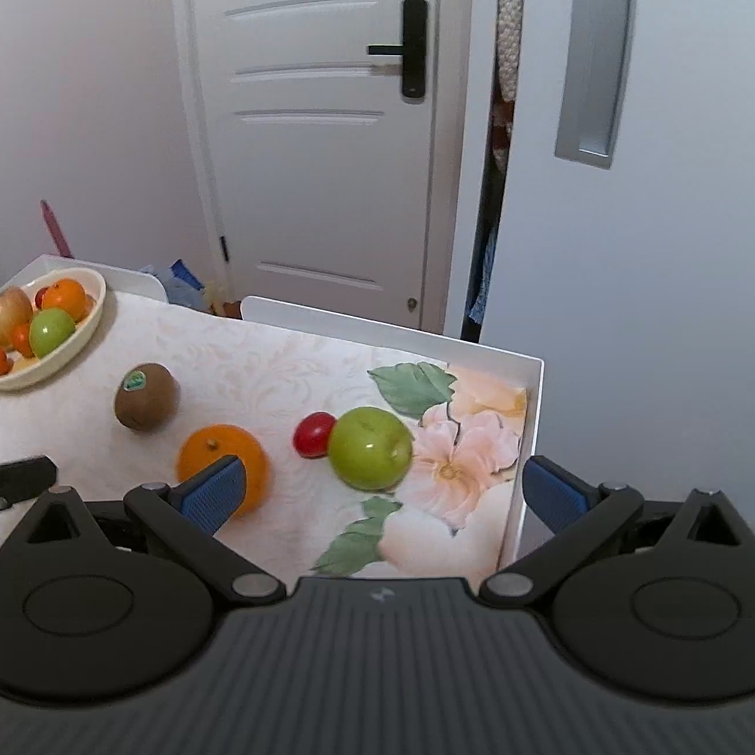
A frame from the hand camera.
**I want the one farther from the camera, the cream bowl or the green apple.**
cream bowl

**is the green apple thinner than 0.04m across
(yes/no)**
no

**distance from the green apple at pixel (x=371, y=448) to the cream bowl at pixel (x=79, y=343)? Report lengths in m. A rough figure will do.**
0.32

